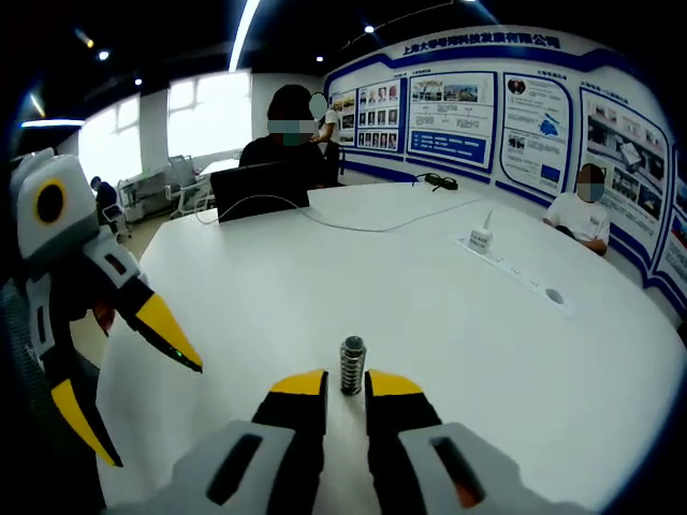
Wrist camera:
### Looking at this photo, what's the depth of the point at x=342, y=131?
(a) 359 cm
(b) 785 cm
a

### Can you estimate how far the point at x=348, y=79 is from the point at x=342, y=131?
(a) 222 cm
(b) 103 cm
b

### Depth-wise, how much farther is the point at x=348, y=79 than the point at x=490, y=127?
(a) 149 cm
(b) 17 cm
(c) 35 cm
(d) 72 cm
a

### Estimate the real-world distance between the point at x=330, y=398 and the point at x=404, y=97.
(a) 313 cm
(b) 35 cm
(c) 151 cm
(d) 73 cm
a

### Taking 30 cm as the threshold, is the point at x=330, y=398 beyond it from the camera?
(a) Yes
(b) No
b

